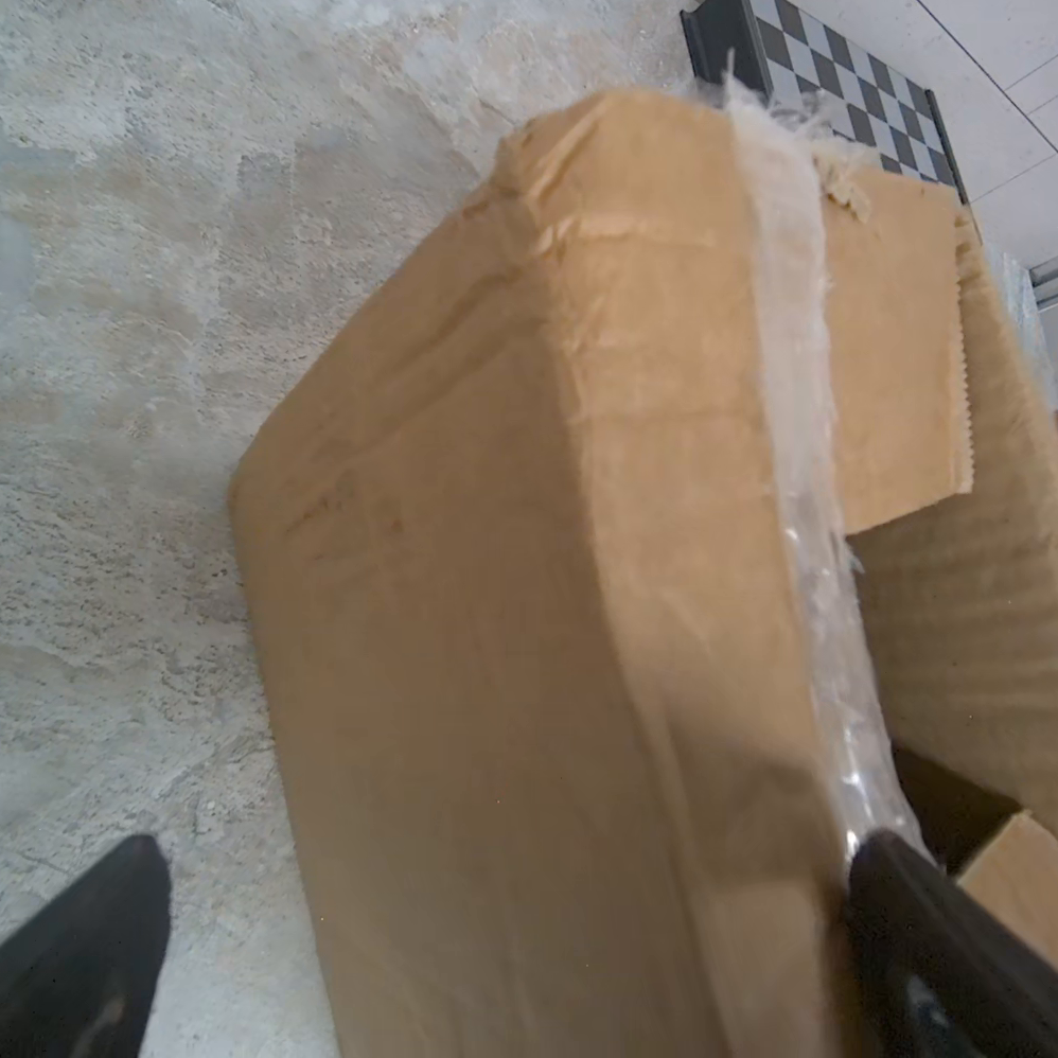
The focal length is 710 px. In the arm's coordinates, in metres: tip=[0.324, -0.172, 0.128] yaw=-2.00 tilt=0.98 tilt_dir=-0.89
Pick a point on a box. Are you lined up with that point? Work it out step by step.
Box: pixel (649, 936)
Going straight down, the gripper lands at: (499, 875)
Gap right in the image ≈ 0.003 m
Gap up in the image ≈ -0.003 m
Image right, in the arm's axes = (cos(yaw), sin(yaw)) = (cos(-2.00), sin(-2.00)) = (-0.416, -0.909)
Image up, in the arm's axes = (-sin(yaw), cos(yaw)) = (0.909, -0.416)
Move = gap right · image right + gap up · image up = 0.003 · (-0.416, -0.909) + (-0.003) · (0.909, -0.416) = (-0.004, -0.001) m
Target = tip + move = (0.324, -0.172) + (-0.004, -0.001) = (0.320, -0.173) m
Length of the move = √((-0.004)² + (-0.001)²) = 0.004 m
Lined up (within 0.02 m)? 0.004 < 0.02, so yes
